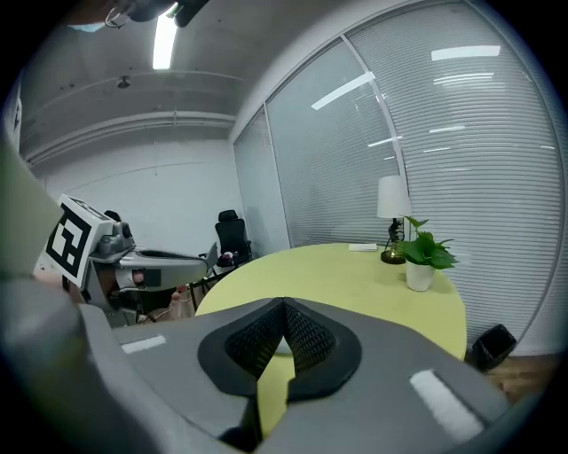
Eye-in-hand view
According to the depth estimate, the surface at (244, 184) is 2.1 m from the camera.
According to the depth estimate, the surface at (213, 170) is 2.1 m from the camera.
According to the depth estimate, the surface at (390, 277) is 0.4 m from the camera.
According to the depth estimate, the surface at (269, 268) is 0.7 m from the camera.
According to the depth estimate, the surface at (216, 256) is 1.6 m from the camera.
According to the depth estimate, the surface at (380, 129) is 0.6 m from the camera.
